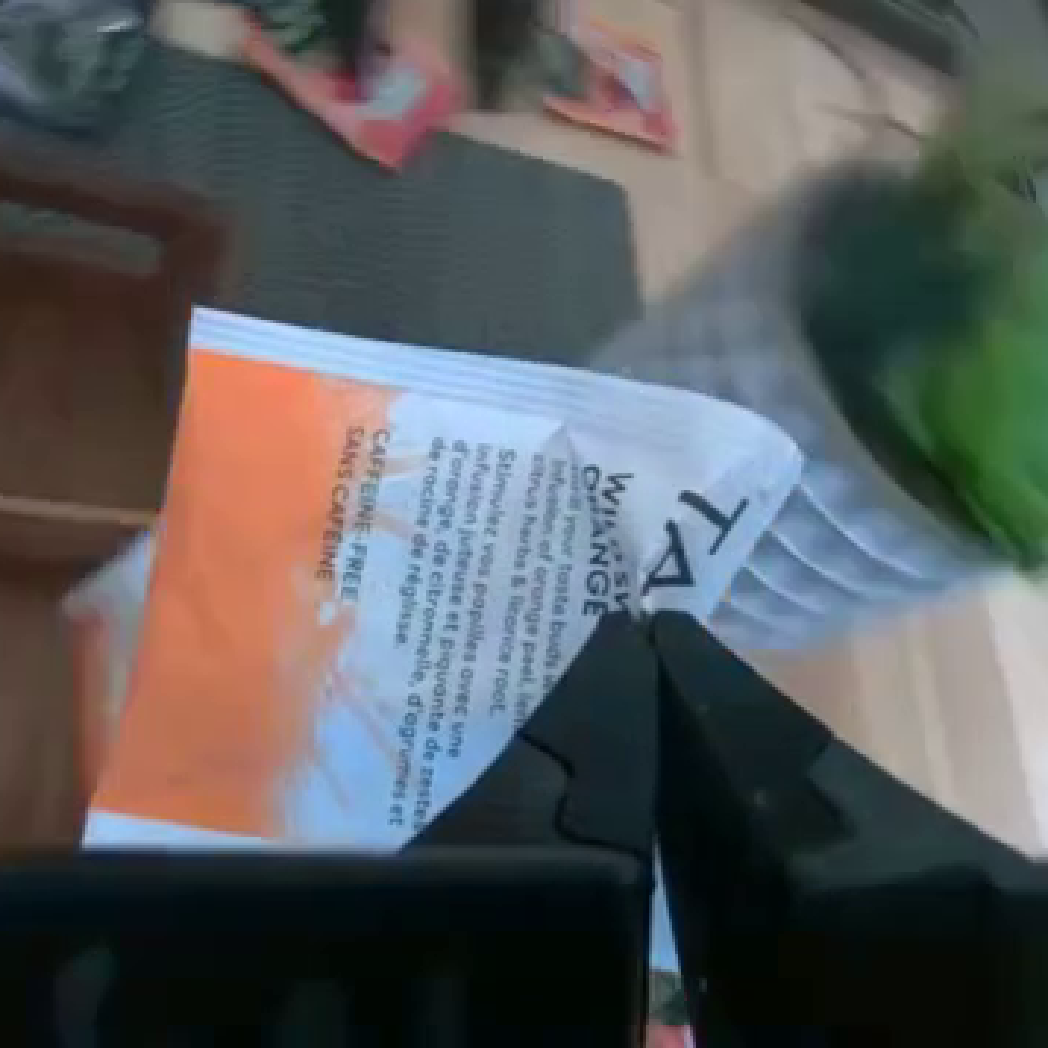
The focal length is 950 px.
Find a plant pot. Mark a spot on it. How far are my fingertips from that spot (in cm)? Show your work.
Where the fingertips would meet: pixel (632, 683), depth ≈ 10.9 cm
Plant pot: pixel (873, 544), depth ≈ 25.3 cm
Forward = object depth − fingertip depth = 25.3 − 10.9 = 14.4 cm
Right of the fingertips ≈ 7.8 cm
Down from the fingertips ≈ -1.2 cm
Distance = √(forward² + right² + down²) = √(14.4² + 7.8² + (-1.2)²) = 16.4 cm
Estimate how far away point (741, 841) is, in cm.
6.3
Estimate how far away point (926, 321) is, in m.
0.230
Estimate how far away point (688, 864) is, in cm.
7.8
